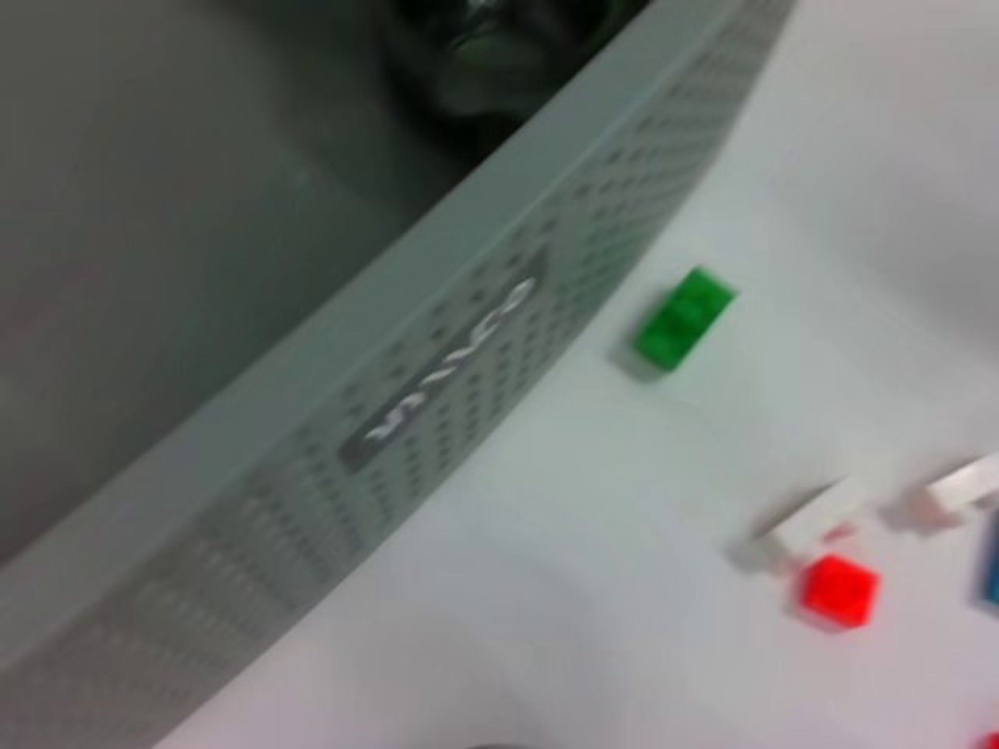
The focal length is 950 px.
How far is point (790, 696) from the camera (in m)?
0.268
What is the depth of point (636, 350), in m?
0.305
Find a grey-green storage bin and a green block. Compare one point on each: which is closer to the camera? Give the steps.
Grey-green storage bin: at (439, 392), depth ≈ 19.7 cm
Green block: at (686, 317), depth ≈ 29.8 cm
Depths: 19.7 < 29.8
Answer: grey-green storage bin
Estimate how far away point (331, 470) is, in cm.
17.8
